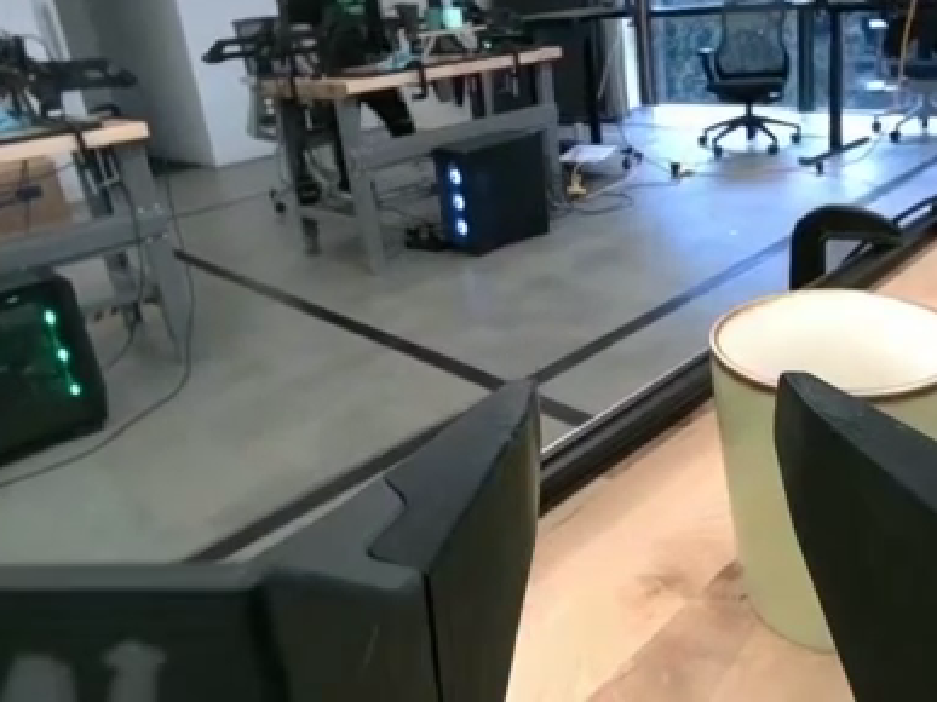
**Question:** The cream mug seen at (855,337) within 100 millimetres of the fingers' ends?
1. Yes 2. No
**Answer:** 2

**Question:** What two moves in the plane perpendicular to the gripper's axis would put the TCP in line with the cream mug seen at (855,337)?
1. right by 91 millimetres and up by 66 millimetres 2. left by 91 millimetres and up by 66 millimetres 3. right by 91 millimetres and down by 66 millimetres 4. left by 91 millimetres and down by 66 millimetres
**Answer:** 3

